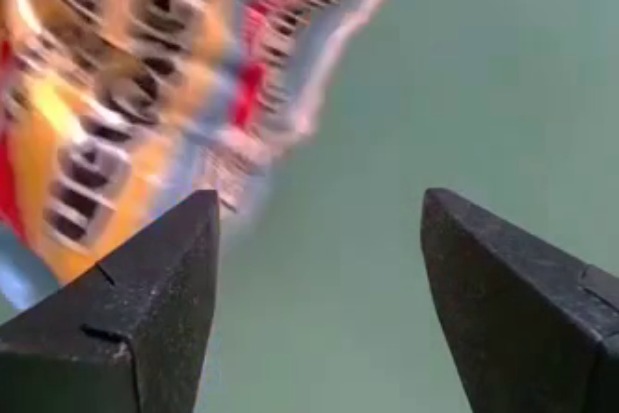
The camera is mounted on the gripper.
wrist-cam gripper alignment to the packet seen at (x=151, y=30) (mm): 39 left, 26 up
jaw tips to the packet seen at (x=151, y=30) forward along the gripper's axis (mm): 43
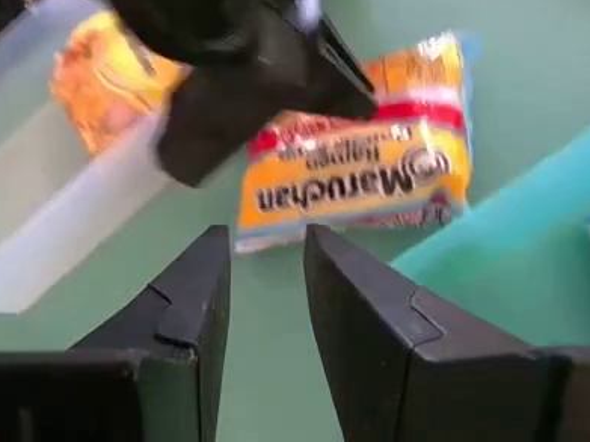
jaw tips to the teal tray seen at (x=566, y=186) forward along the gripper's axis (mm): 98
